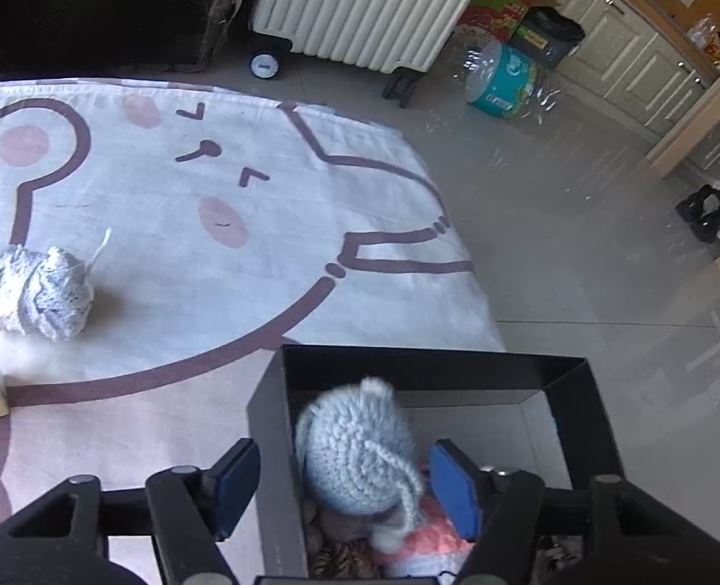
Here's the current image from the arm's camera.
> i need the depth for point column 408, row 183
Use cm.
~41.5cm
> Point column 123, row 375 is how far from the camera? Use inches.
~8.6in
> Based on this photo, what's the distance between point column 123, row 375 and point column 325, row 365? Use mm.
~108mm
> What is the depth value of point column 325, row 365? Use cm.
~20.6cm
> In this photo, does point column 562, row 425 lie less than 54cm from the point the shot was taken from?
yes
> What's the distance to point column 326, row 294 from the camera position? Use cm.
~30.2cm
